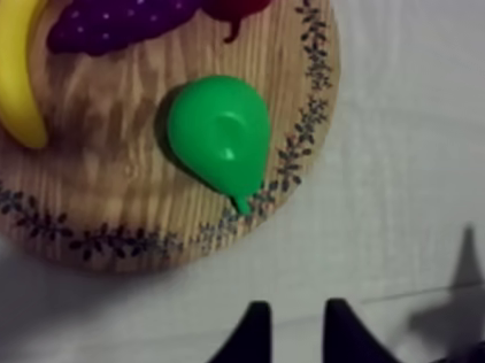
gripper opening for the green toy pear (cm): 8
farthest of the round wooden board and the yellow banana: round wooden board
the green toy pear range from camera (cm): 27
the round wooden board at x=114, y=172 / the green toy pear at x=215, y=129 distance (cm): 9
